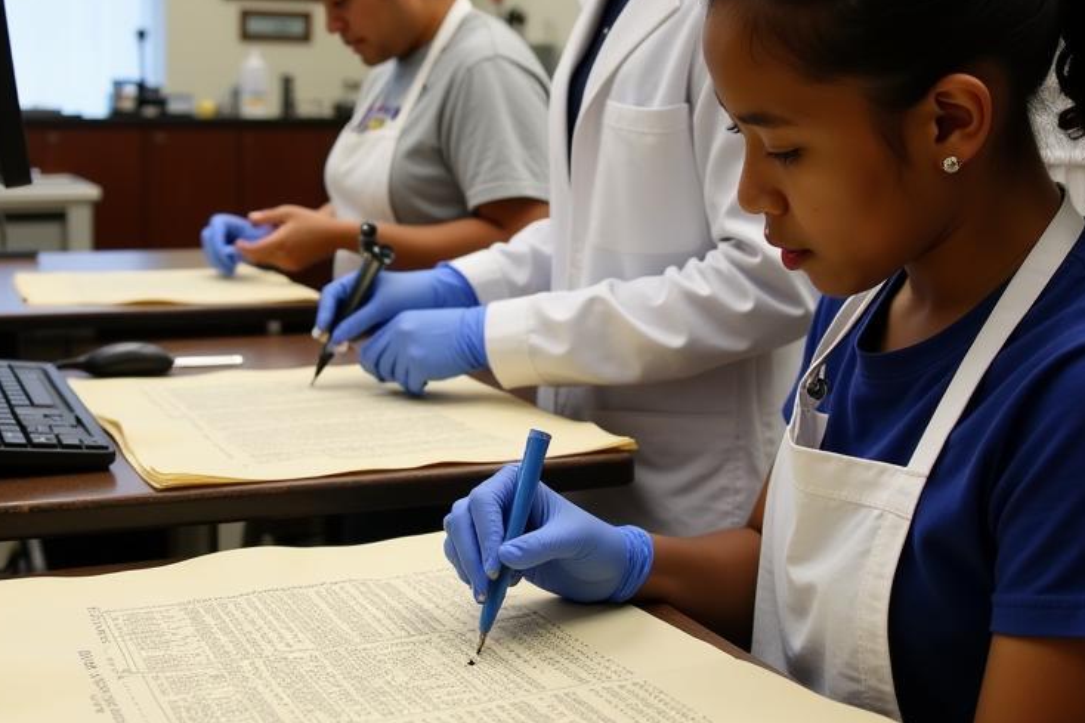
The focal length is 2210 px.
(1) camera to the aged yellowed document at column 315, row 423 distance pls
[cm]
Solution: About 187.2 cm
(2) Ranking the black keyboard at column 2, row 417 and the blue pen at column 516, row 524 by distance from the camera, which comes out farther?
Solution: The black keyboard
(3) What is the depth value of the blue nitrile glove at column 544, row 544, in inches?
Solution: About 56.0 in
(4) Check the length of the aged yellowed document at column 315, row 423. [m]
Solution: About 0.467 m
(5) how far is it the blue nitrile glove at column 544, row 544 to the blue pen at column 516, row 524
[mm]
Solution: About 27 mm
